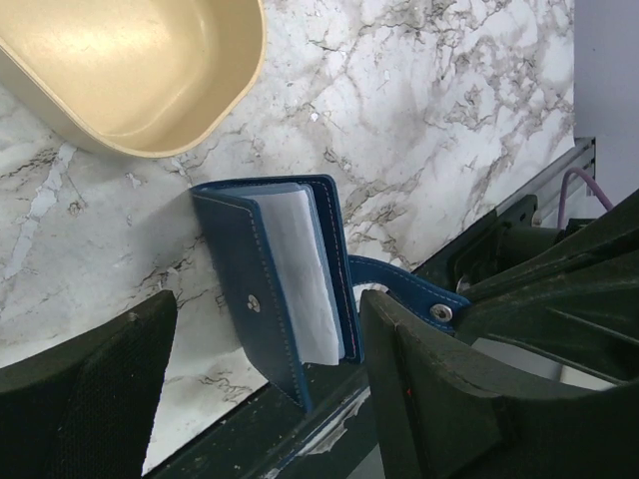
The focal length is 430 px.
additional distance the spot at (603, 352) beyond the spot at (445, 425) (centimeters): 11.9
straight-line distance the spot at (489, 83) to the spot at (236, 120) (centimeters): 30.7
Distance (the spot at (422, 435), the spot at (302, 248)) (centimeters): 10.2
